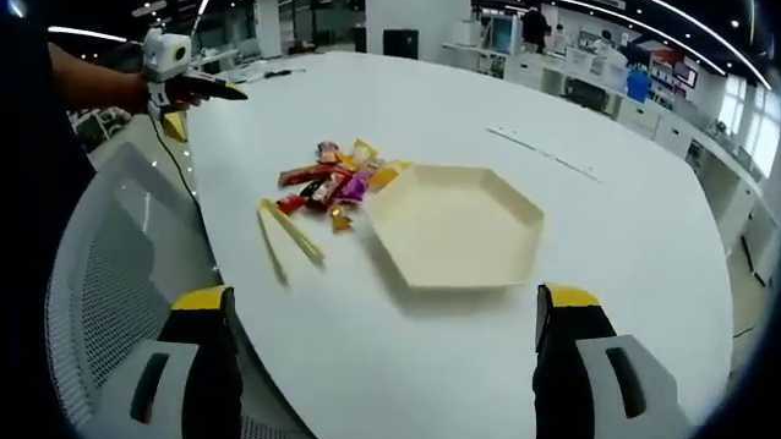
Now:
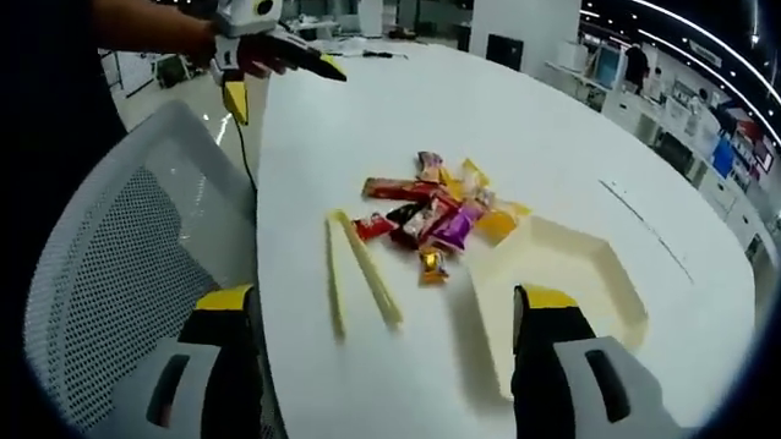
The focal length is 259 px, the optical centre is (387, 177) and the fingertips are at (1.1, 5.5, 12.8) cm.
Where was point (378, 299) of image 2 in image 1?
[306, 251]
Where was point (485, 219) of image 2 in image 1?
[375, 177]
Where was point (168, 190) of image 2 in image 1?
[135, 218]
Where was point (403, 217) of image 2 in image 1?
[311, 190]
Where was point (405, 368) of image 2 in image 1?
[336, 292]
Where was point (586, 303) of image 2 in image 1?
[482, 220]
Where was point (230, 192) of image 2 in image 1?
[180, 212]
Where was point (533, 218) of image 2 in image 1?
[416, 167]
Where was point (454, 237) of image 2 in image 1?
[353, 194]
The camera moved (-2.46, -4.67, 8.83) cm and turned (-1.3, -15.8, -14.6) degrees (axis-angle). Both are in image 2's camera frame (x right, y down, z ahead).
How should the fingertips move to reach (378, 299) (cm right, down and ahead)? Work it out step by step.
In image 1: (306, 251)
Lens distortion: too large to triangulate
Depth ≈ 21.1 cm
Right of the camera ≈ -0.8 cm
Down from the camera ≈ 10.8 cm
From the fingertips = (right, down, depth) − fingertips = (-0.8, 10.8, 21.1) − (1.1, 5.5, 12.8) = (-1.9, 5.3, 8.3) cm
Between the fingers? no
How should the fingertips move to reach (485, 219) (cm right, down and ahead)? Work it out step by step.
In image 1: (375, 177)
Lens distortion: small
Without the rotation = (375, 177) rotated by (1.3, 15.8, 14.6) degrees = (448, 177)
Disparity in y = 177 − 219 = -42 px
Pixels from centre = 177 − 177 = 0 px
Depth = (focal length × move down − pixels from centre × move ahead) / disparity = (259 × (-4.67) − 0 × 8.83) / (-42) = (-1209.53 − 0) / (-42) = -1209.53 / (-42) = 28.8 cm
Right of the camera ≈ 11.6 cm
Down from the camera ≈ 5.0 cm
From the fingertips = (right, down, depth) − fingertips = (11.6, 5.0, 28.8) − (1.1, 5.5, 12.8) = (10.5, -0.5, 16.0) cm
Between the fingers? no
